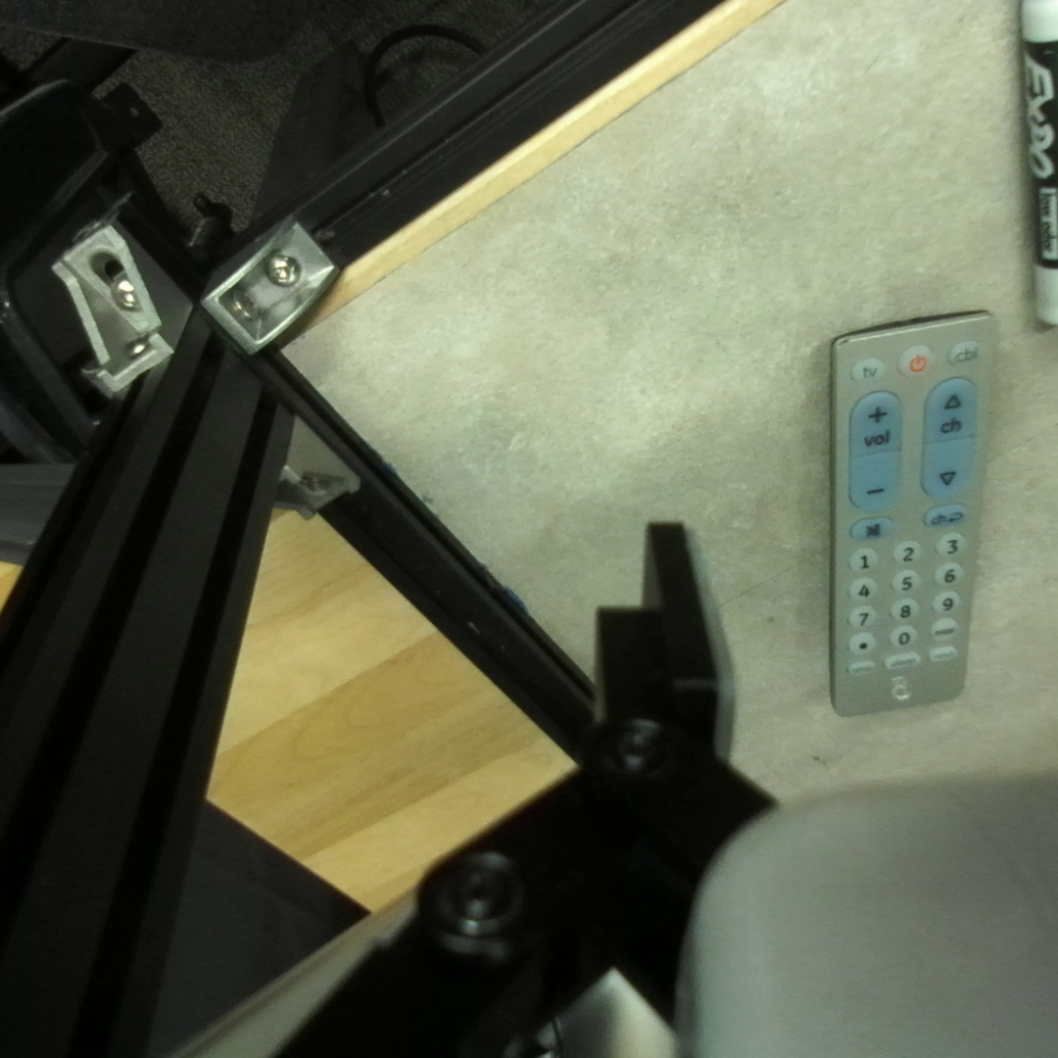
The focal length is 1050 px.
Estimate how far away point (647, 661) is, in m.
0.127
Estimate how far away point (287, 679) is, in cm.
38.6
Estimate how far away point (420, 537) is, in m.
0.333
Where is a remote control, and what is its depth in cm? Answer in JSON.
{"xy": [910, 365], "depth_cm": 30.8}
